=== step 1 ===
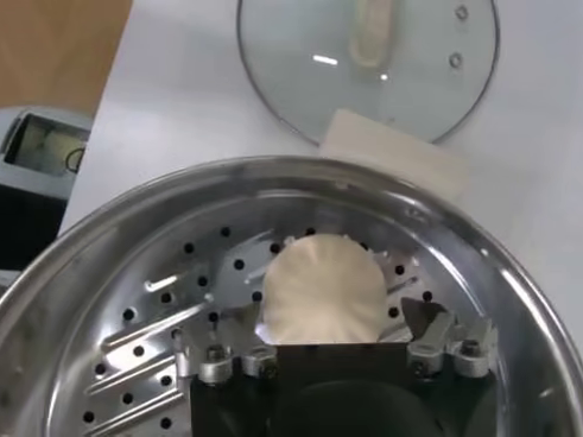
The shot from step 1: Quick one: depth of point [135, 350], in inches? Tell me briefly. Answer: 9.7 inches.
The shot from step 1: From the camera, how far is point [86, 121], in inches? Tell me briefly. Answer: Looks like 38.3 inches.
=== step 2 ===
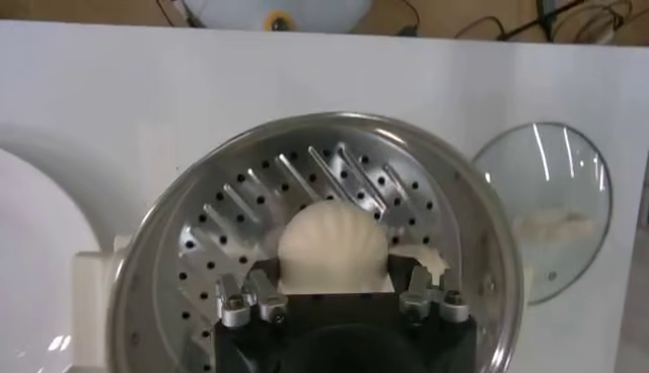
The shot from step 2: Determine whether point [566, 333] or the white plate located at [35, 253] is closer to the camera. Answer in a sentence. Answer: It's the white plate located at [35, 253].
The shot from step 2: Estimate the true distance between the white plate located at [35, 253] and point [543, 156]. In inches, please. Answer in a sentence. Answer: I get 27.2 inches.
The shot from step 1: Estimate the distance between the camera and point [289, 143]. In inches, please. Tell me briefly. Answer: Roughly 16.3 inches from the viewpoint.
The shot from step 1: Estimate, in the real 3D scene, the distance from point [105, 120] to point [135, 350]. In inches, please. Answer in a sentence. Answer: It's about 10.7 inches.
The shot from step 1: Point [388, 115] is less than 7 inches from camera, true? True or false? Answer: False
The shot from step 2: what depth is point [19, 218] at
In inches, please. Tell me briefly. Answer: Close to 14.7 inches.
